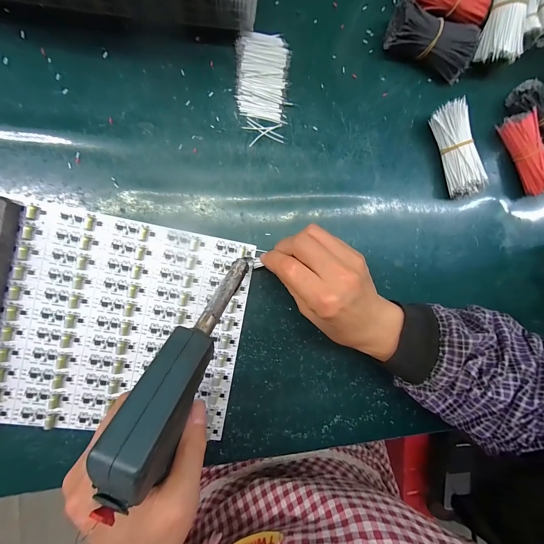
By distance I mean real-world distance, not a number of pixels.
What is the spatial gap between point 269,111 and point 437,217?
21.9 centimetres

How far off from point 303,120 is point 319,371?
0.27 m

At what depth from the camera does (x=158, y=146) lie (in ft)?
0.84

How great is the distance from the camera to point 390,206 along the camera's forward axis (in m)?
0.30

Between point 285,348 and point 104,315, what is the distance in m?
0.18

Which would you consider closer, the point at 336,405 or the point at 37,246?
the point at 37,246

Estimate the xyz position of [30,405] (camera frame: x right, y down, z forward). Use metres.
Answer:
(-0.216, 0.120, 0.241)

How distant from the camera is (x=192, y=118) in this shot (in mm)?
260

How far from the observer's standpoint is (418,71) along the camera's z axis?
301 mm

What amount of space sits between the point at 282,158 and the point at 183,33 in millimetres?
146

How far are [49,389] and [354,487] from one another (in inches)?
11.15

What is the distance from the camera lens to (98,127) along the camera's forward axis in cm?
24.6

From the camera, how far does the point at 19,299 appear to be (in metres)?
0.23

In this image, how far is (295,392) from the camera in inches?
11.07

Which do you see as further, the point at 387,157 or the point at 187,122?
the point at 387,157

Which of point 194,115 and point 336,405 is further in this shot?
point 336,405

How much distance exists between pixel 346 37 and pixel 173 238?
10.98 inches

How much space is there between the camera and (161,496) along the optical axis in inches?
6.38

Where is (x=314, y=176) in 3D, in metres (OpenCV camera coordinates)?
(0.044, -0.100, 0.283)

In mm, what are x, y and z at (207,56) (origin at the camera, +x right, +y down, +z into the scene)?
(-62, -209, 261)

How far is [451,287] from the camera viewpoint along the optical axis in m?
0.31
